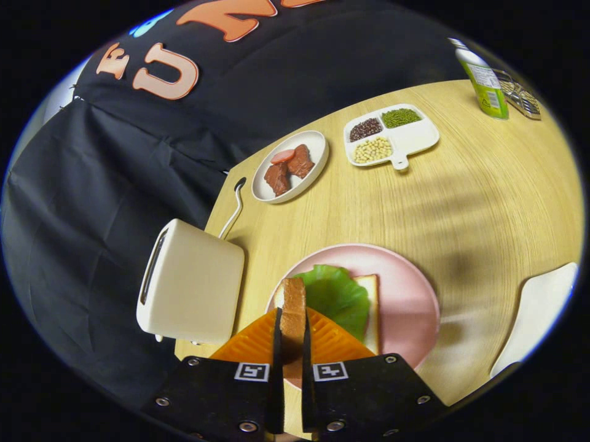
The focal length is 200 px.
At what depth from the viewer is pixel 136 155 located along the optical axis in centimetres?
72.5

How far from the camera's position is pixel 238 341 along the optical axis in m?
0.088

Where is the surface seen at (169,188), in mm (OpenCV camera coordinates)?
(-625, -196, 861)

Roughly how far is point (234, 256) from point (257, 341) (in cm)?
26.6

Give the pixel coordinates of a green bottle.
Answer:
(485, 82)

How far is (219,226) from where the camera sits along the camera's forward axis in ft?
1.800

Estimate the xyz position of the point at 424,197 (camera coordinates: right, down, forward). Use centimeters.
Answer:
(15.5, -3.3, 20.4)

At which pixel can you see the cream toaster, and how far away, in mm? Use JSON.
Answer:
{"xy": [192, 286], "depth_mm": 259}

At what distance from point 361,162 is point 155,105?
2.969 feet

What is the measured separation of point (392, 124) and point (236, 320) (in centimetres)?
47.0

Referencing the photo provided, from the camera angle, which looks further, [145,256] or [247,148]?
[247,148]

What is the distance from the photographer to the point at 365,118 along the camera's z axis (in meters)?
0.338

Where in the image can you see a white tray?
(539, 312)

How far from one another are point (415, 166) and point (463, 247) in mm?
142

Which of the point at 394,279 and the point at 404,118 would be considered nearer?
the point at 394,279

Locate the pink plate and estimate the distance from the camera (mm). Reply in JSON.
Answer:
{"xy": [416, 288], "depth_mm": 148}

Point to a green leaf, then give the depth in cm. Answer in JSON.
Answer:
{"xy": [337, 295], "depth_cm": 18.8}

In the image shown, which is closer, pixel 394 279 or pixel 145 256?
pixel 394 279

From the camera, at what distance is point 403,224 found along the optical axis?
0.211 meters

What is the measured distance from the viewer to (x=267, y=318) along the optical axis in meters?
0.120

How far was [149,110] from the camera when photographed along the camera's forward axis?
0.588 m

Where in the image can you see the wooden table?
(477,196)

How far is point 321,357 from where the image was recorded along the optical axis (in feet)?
0.244
